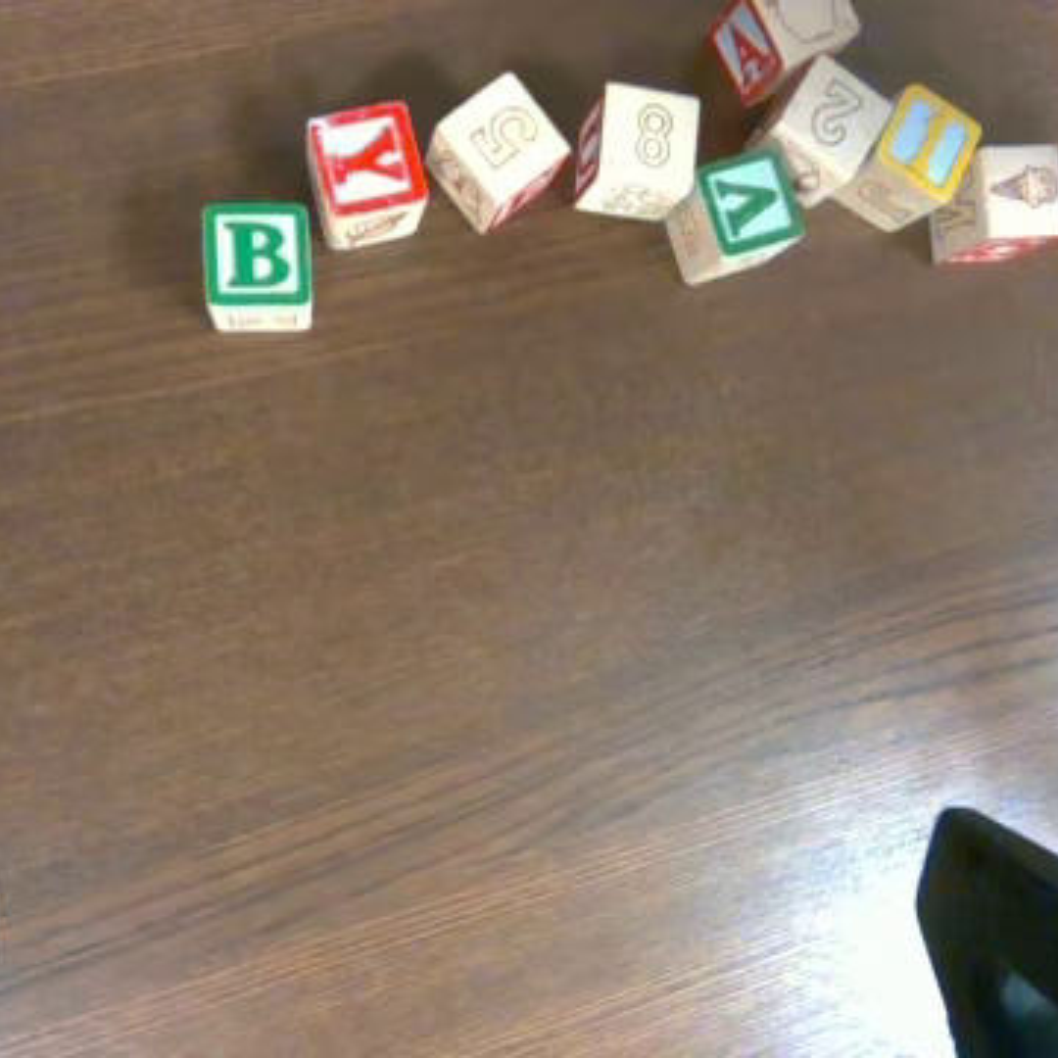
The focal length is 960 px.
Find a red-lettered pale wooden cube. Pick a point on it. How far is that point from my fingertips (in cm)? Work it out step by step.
Where the fingertips would meet: at (452, 868), depth ≈ 9.5 cm
Red-lettered pale wooden cube: at (362, 148), depth ≈ 27.8 cm
Ahead = object depth - fingertip depth = 27.8 - 9.5 = 18.3 cm
Right of the fingertips ≈ -2.8 cm
Down from the fingertips ≈ -14.5 cm
Straight-line distance = √(ahead² + right² + down²) = √(18.3² + (-2.8)² + (-14.5)²) = 23.5 cm
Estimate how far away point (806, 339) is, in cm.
33.2
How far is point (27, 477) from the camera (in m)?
0.290
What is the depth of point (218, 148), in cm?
30.2
